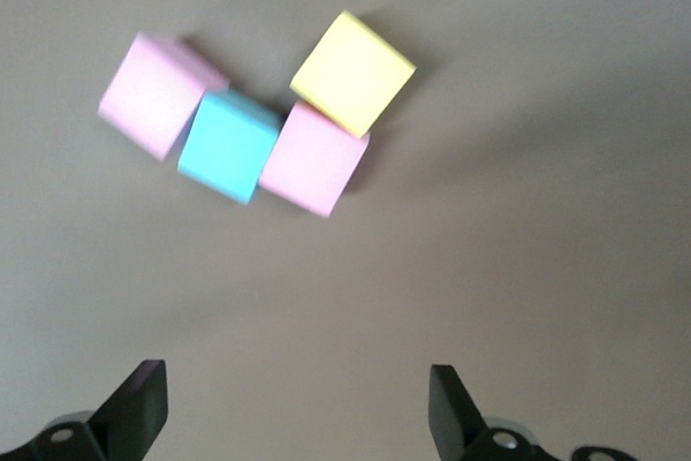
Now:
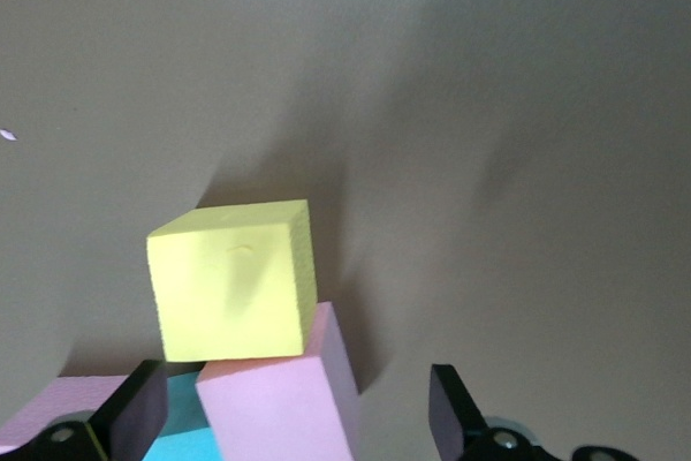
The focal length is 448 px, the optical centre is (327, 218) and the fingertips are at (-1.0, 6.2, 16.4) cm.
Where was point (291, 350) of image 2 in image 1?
[356, 132]
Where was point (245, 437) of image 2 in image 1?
[292, 153]
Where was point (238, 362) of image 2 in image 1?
[324, 116]
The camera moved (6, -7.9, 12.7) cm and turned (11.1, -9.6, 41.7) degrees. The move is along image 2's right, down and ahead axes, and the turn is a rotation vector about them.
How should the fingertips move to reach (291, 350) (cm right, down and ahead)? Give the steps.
In image 1: (356, 132)
Lens distortion: small
Corrected for the turn = (356, 132) rotated by (-11.1, 9.6, -41.7) degrees = (390, 188)
Shift in y = 188 - 350 = -162 px
Pixels from centre = 188 - 218 = -30 px
Depth = (focal length * move down - pixels from centre * move ahead) / shift = (448 * (-7.9) - (-30) * 12.7) / (-162) = (-3539.2 - (-381)) / (-162) = -3158.2 / (-162) = 19.5 cm
Right of the camera = (x - centre x) * depth / focal length = (291 - 327) * 19.5 / 448 = -1.6 cm
Down from the camera = (y - centre y) * depth / focal length = (350 - 218) * 19.5 / 448 = 5.7 cm
From the fingertips = (right, down, depth) - fingertips = (-1.6, 5.7, 19.5) - (-1.0, 6.2, 16.4) = (-0.6, -0.5, 3.1) cm
Between the fingers? no
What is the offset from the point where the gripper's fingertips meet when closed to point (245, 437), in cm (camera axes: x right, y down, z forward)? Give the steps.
In image 1: (292, 153)
Lens distortion: small
Corrected for the turn = (292, 153) rotated by (-11.1, 9.6, -41.7) degrees = (357, 246)
Shift in y = 246 - 437 = -191 px
Pixels from centre = 246 - 218 = 28 px
Depth = (focal length * move down - pixels from centre * move ahead) / shift = (448 * (-7.9) - 28 * 12.7) / (-191) = (-3539.2 - 355.6) / (-191) = -3894.8 / (-191) = 20.4 cm
Right of the camera = (x - centre x) * depth / focal length = (245 - 327) * 20.4 / 448 = -3.7 cm
Down from the camera = (y - centre y) * depth / focal length = (437 - 218) * 20.4 / 448 = 10.0 cm
From the fingertips = (right, down, depth) - fingertips = (-3.7, 10.0, 20.4) - (-1.0, 6.2, 16.4) = (-2.7, 3.8, 4.0) cm
Between the fingers? no
